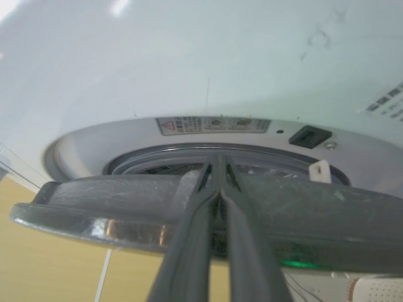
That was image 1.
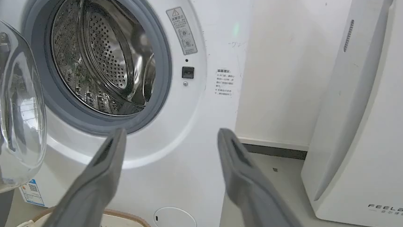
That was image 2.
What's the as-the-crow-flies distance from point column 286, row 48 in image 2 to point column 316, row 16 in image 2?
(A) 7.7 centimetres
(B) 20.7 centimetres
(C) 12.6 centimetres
C
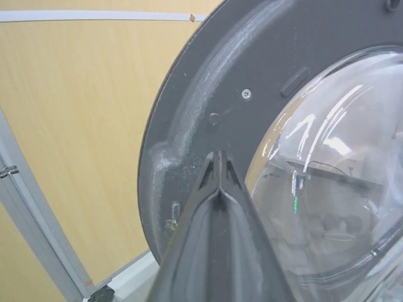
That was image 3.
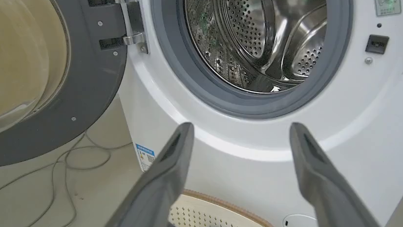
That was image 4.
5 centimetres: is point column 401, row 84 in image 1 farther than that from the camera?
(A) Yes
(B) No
A
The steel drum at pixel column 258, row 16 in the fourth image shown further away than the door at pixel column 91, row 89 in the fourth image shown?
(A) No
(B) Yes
B
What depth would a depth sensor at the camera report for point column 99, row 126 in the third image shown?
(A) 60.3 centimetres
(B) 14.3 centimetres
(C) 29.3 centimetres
A
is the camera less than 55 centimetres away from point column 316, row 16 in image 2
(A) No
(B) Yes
A
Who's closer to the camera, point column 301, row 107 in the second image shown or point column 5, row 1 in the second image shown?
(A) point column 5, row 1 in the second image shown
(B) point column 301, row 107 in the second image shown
A
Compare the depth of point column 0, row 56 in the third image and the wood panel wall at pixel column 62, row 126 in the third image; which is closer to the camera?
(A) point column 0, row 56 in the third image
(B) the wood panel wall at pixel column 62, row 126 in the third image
A
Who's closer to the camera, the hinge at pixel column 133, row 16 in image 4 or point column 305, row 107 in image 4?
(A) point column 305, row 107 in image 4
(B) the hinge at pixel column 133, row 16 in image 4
A
